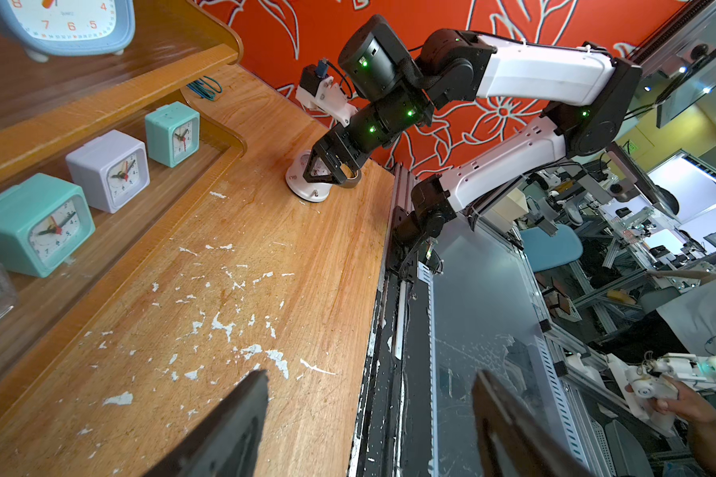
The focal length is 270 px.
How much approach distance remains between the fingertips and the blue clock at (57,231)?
142 millimetres

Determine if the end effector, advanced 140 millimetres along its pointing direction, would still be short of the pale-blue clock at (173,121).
Yep

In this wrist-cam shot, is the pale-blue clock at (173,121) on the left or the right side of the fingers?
Left

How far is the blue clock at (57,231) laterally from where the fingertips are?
Left: 265 millimetres

